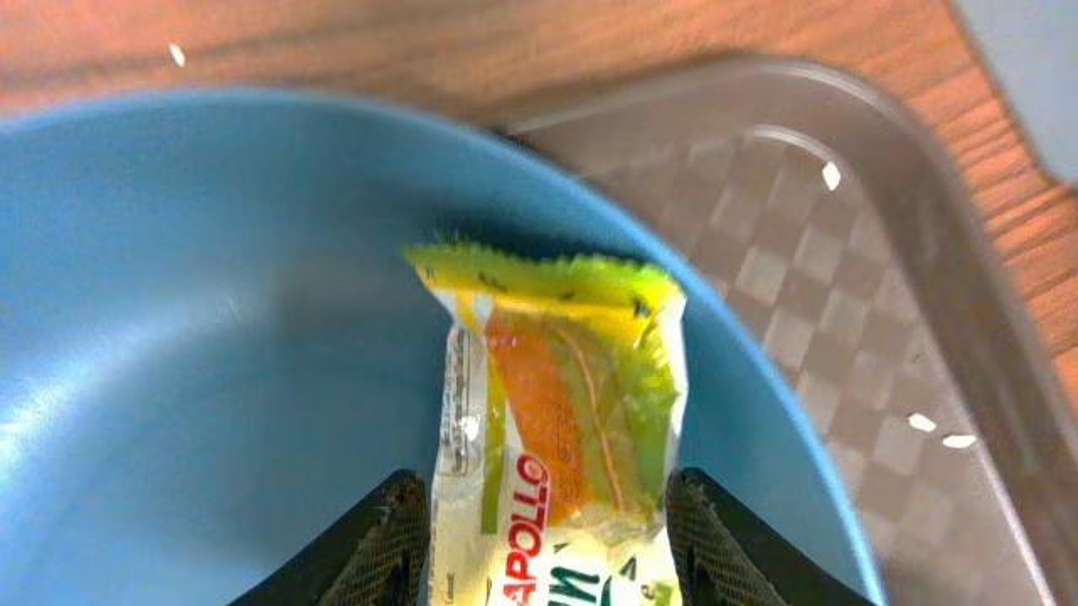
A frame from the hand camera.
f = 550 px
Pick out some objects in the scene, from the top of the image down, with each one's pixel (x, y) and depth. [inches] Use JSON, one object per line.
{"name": "brown plastic tray", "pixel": [831, 221], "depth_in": 5.9}
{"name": "blue plastic basin", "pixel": [216, 337], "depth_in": 4.8}

